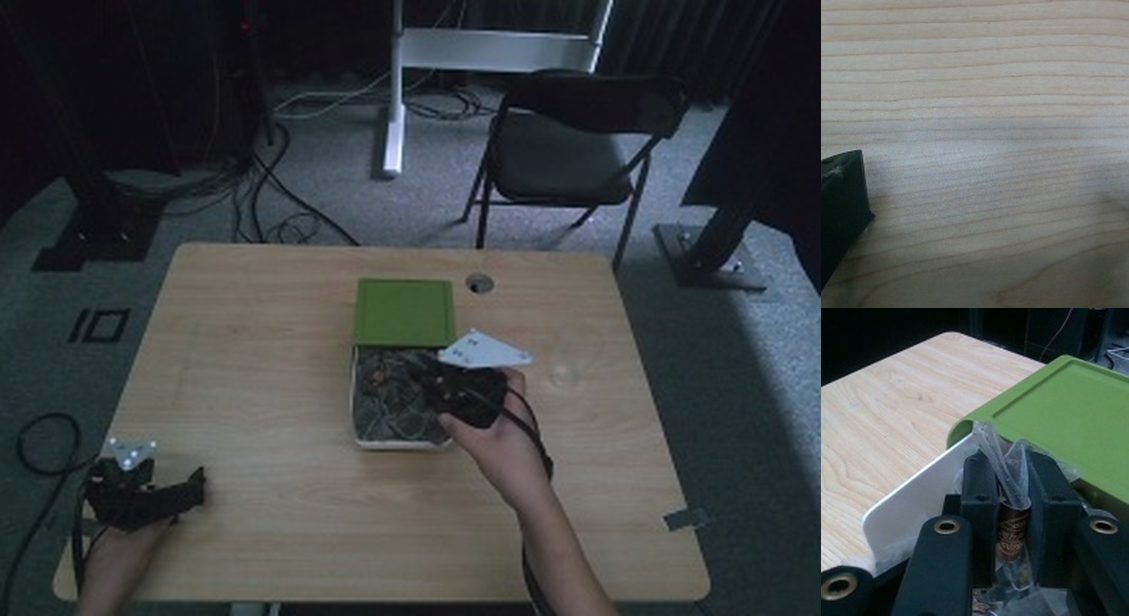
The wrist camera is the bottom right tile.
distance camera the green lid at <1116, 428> About 198 mm.
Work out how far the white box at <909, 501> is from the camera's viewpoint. About 189 mm.
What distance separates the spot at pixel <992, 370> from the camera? About 507 mm.
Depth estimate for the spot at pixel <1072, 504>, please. About 75 mm.
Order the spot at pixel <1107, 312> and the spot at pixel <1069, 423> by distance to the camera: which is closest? The spot at pixel <1069, 423>.
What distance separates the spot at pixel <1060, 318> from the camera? About 1398 mm.
